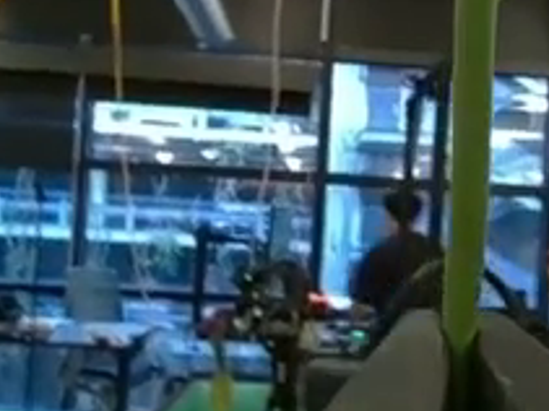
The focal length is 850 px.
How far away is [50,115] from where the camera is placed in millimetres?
4918

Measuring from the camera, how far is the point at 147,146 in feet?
16.126

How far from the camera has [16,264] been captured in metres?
4.810

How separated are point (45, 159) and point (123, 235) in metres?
0.609

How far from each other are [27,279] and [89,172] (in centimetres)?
67.4

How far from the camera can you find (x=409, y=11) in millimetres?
4995

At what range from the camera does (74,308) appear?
4.560m

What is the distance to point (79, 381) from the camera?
452.3cm

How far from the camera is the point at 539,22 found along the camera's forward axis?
4.976 meters

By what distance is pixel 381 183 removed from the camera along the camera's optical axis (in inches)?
191.79

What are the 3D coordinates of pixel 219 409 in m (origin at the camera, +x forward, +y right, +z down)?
(2.373, -0.144, 0.567)

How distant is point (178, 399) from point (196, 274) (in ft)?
7.742

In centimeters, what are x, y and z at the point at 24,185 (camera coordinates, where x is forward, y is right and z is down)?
(487.1, -136.4, -10.7)

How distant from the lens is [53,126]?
4.913 metres

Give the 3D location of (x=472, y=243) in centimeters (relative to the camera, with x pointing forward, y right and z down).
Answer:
(10.3, 2.5, 0.5)

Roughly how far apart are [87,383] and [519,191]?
2.624 meters
